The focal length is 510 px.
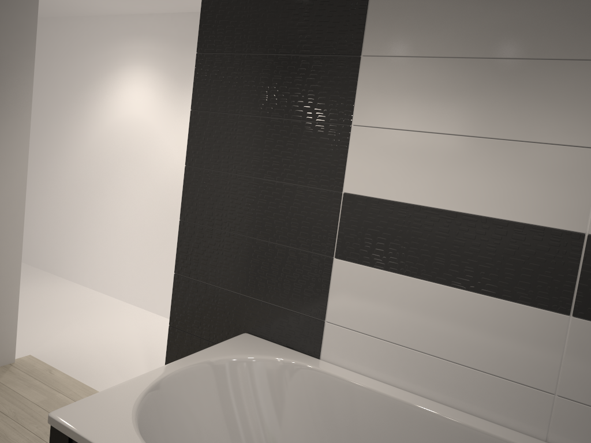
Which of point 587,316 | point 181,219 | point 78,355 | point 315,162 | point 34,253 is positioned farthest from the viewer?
point 34,253

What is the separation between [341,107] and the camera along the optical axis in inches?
83.6

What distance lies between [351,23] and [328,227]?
0.84 m

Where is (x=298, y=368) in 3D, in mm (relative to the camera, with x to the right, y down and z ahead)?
(11, 690, 2150)

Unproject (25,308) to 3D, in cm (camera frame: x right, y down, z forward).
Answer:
(-220, 85, 417)

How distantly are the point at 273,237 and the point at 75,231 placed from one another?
333 centimetres

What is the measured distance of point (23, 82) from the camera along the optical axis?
3.00 m

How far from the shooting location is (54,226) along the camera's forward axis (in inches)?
201

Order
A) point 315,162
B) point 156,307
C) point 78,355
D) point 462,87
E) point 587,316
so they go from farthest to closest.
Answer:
1. point 156,307
2. point 78,355
3. point 315,162
4. point 462,87
5. point 587,316

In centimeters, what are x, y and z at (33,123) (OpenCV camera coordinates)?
(-268, -84, 524)

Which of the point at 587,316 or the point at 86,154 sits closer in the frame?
the point at 587,316

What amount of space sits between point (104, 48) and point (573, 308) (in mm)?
4346

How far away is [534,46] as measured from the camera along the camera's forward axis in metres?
1.74

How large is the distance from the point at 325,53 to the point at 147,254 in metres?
2.90

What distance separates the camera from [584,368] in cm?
169

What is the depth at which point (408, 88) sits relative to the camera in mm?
1973

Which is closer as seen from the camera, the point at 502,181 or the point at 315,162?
the point at 502,181

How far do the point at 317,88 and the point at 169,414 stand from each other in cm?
141

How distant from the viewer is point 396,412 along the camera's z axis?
1.94m

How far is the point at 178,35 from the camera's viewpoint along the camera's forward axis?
4.18 meters

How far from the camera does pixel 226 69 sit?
2.43 m

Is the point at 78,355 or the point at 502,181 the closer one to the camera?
the point at 502,181

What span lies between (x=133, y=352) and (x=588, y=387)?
2.89 m
